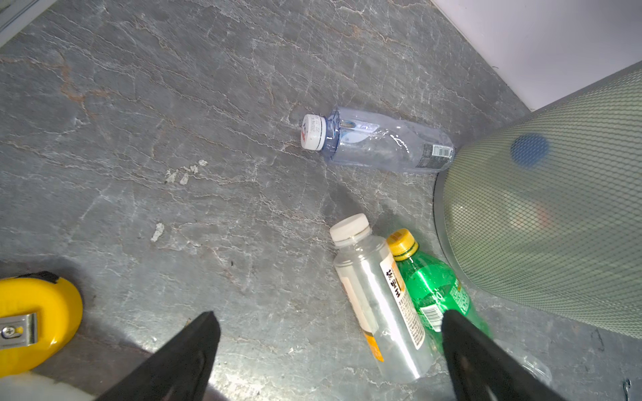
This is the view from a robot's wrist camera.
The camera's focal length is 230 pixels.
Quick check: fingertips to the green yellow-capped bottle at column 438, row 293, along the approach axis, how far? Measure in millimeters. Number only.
100
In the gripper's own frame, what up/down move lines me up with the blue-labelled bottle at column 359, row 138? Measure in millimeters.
up by 36
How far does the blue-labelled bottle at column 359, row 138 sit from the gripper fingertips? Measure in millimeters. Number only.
171
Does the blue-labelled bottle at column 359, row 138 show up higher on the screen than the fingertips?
yes
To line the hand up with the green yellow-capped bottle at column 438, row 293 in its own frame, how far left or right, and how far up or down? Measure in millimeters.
right by 116, down by 95
